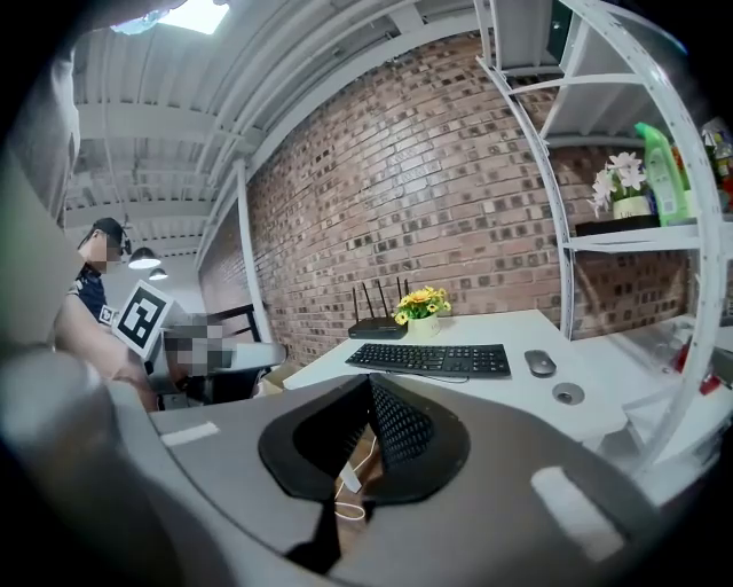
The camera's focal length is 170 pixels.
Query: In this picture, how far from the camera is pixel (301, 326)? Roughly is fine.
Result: 1.4 metres
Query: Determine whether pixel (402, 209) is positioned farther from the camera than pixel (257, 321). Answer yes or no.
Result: no
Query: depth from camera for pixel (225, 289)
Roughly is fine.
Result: 2.5 metres
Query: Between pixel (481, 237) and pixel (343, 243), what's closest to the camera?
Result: pixel (481, 237)
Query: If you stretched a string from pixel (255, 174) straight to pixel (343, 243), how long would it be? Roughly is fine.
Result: 1.5 metres
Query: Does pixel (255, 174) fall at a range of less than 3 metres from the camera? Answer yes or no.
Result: yes
